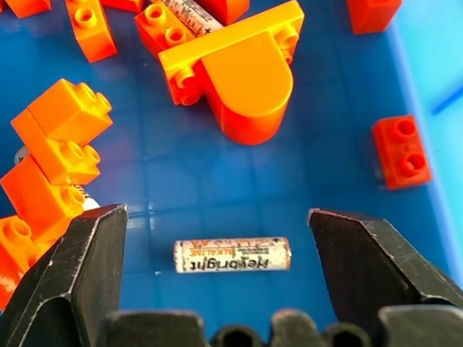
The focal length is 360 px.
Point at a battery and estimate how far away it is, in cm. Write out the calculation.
Location: (250, 253)
Edge pixels: (174, 256), (290, 253)
Apparent size = √((290 − 174)² + (256 − 253)²) = 116 px
True size ≈ 4.6 cm
Distance = focal length × true size ÷ apparent size = 360 × 4.6 ÷ 116 = 14.3 cm
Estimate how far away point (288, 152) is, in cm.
15.9
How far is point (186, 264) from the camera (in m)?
0.14
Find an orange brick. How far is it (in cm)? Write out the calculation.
Location: (84, 10)
Edge pixels: (73, 27), (105, 17)
Apparent size = √((105 − 73)² + (27 − 17)²) = 34 px
True size ≈ 1.5 cm
Distance = focal length × true size ÷ apparent size = 360 × 1.5 ÷ 34 = 15.9 cm
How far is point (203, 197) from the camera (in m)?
0.16
